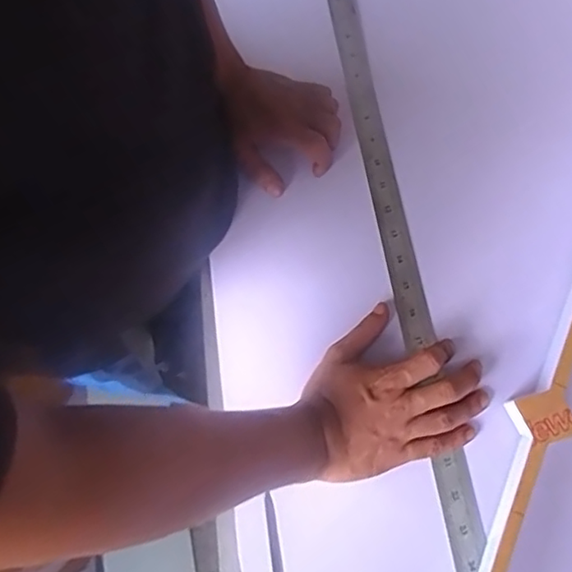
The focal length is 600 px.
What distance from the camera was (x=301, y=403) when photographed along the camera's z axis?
1.706 feet

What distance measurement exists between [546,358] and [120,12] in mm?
442

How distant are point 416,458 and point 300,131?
0.31 meters

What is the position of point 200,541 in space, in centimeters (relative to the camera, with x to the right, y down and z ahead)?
(-14.7, 48.1, 134.8)

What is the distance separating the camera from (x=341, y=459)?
509 millimetres

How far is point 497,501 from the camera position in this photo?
0.52m

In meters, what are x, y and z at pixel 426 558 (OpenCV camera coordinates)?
(0.119, 0.214, 0.522)

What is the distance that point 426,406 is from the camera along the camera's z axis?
19.69 inches

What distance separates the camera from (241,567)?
0.56m

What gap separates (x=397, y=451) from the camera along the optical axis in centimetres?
51.3

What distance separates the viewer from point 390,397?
1.673 feet

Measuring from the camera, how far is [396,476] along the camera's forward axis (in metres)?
0.54

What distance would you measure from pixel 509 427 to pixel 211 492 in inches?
10.42

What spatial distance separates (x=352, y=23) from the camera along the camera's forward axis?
618 millimetres

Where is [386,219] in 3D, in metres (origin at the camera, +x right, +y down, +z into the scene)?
(0.100, -0.067, 0.577)

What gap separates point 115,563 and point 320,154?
101.4cm

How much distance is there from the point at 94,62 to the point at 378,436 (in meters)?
0.35
